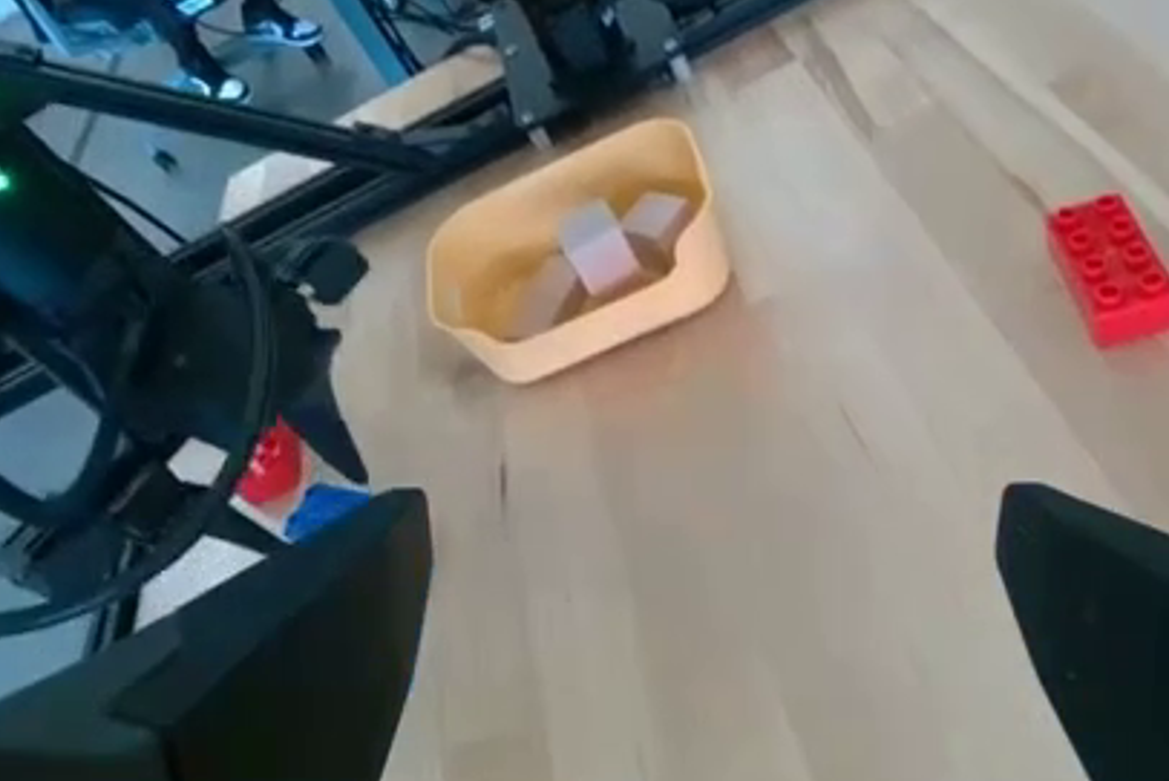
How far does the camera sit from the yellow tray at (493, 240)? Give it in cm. About 52.4 cm from the camera.
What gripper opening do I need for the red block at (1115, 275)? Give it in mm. I'd say 34 mm.
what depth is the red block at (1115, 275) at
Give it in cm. It's roughly 37.0 cm from the lens.
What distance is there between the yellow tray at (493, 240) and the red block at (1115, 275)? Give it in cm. approx 31.4 cm
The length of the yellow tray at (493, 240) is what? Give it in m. Looks like 0.159 m.
